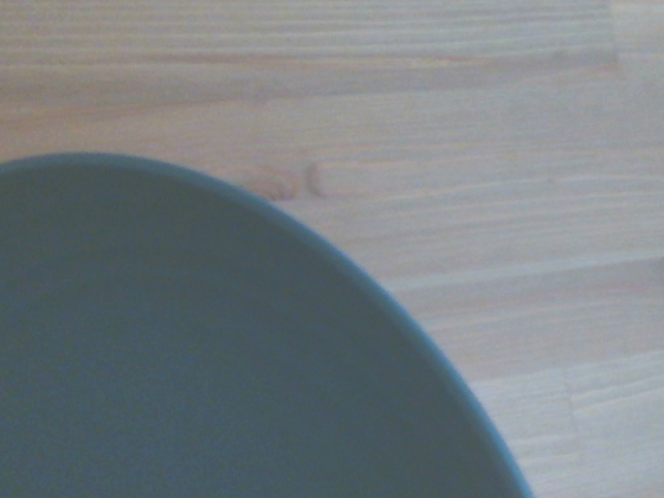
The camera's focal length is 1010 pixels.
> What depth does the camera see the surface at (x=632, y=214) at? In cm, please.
51.0 cm
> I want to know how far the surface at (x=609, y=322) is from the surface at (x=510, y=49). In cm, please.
14.2 cm
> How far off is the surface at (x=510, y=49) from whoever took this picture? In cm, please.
50.2 cm
